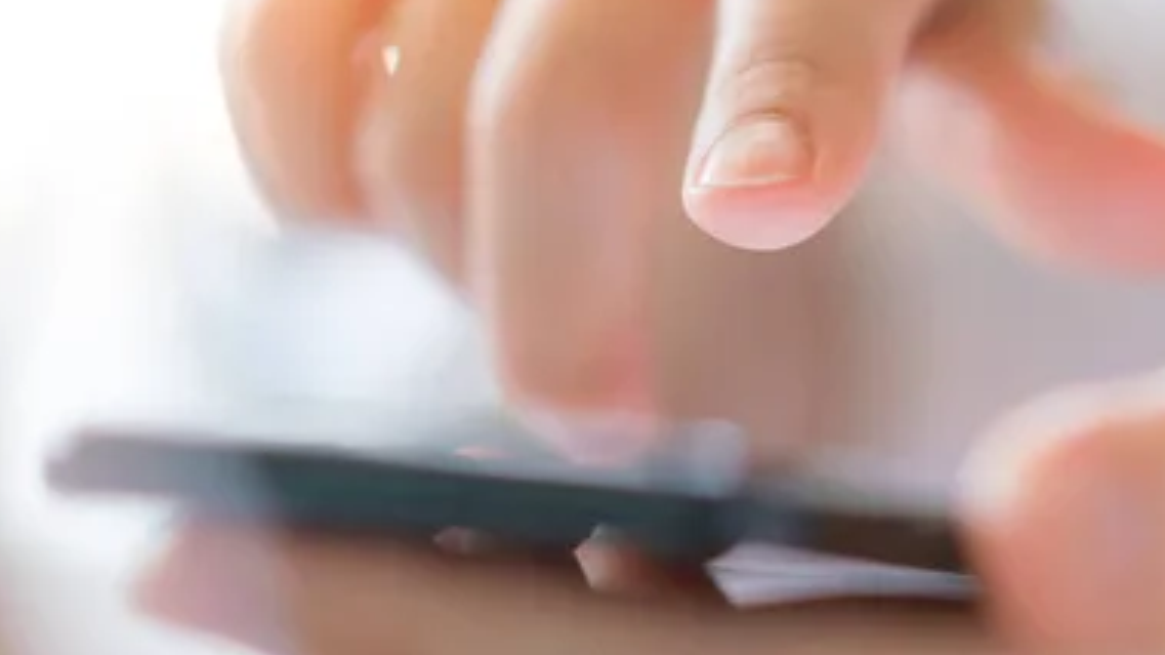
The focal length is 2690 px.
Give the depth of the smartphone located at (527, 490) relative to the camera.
Approx. 251 millimeters
